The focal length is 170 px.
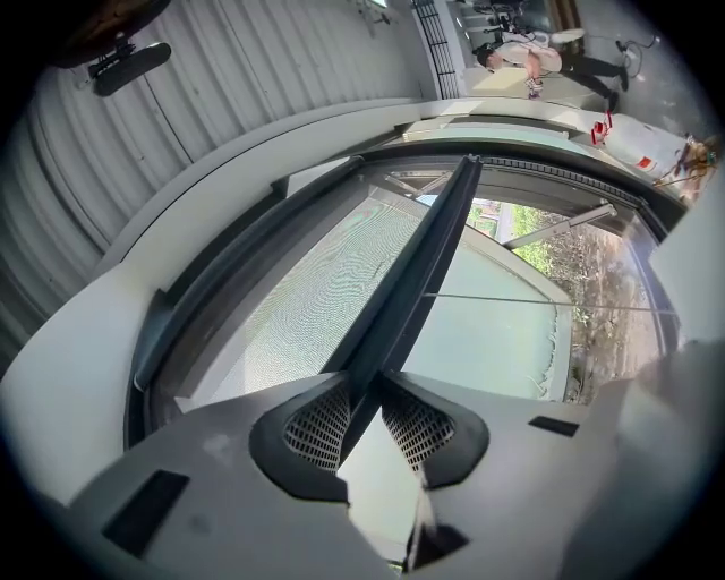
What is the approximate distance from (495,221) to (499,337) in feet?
1.028

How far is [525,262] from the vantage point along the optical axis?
38.9 cm

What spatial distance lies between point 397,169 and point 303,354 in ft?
1.719

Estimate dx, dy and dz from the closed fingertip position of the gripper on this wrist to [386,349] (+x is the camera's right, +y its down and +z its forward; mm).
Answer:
(7, -11, 5)

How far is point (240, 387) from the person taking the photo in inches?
10.88

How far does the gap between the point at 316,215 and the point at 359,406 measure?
42.4 centimetres

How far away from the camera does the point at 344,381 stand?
3.80 inches

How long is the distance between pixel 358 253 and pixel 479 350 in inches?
14.43

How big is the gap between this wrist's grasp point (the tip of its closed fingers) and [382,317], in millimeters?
35

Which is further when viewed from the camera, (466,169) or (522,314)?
(522,314)

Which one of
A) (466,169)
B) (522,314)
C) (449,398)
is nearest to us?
(449,398)

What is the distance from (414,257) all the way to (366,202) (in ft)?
1.534

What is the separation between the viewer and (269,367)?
0.985 feet

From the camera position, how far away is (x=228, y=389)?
27.2 cm

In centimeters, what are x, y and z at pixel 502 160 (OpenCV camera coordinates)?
(29.5, -27.9, 25.7)

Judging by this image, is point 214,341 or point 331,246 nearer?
point 214,341

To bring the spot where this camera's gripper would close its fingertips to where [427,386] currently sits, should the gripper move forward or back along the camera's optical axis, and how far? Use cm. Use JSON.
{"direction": "back", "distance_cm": 2.7}

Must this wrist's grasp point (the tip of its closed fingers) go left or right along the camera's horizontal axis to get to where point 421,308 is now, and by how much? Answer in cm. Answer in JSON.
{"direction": "right", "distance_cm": 3.6}

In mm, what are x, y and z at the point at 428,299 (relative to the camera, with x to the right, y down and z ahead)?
(50, 8, 132)

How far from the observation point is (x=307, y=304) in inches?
14.32

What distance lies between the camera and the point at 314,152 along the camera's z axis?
1.018 meters

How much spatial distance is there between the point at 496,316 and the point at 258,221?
60.4 cm

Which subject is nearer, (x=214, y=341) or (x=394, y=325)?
(x=394, y=325)

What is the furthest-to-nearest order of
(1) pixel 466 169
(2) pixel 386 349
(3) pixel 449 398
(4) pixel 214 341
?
(4) pixel 214 341, (1) pixel 466 169, (2) pixel 386 349, (3) pixel 449 398

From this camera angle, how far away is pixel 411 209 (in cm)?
48.7

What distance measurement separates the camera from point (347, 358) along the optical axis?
4.50 inches

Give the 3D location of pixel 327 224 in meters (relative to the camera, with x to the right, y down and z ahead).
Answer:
(-0.103, -0.177, 0.447)
